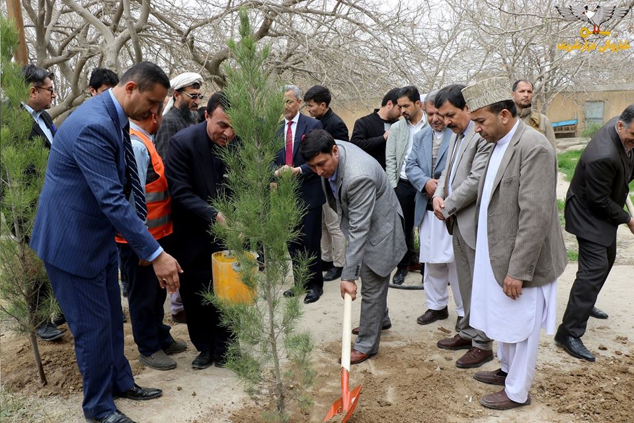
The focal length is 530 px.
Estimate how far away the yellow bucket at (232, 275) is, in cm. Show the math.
Edges: (229, 251), (229, 303)
True span ≈ 29.2 cm
Span in the image = 303 - 251 = 52 px
Distance = focal length × true span / span in the image = 530 × 29.2 / 52 = 297.6 cm
